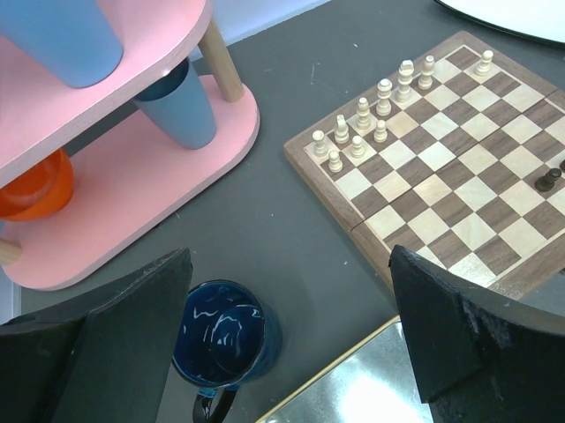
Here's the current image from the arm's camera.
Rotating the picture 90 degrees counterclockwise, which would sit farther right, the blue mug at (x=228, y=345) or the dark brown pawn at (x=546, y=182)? the blue mug
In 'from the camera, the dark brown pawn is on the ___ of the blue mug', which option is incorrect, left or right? left
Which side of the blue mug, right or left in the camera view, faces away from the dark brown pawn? left
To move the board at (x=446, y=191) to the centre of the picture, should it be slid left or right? left
